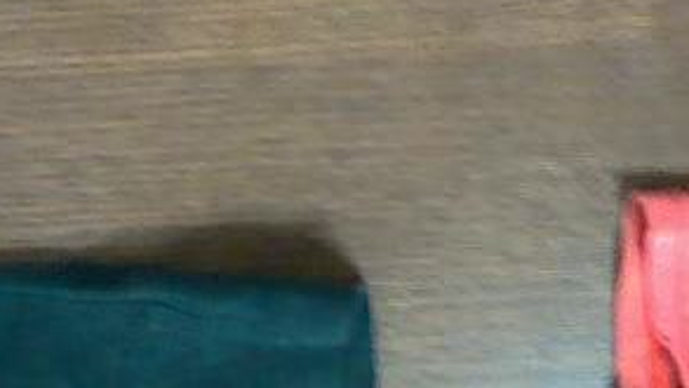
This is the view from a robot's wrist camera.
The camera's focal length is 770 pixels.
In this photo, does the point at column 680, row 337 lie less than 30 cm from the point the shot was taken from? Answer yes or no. yes
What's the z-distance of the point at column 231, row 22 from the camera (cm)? approximately 21.9 cm
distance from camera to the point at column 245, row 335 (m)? approximately 0.216 m
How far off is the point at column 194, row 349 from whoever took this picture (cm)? approximately 21.8 cm
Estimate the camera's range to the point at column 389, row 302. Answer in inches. approximately 8.7 in
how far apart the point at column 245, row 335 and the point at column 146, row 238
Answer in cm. approximately 4.0 cm
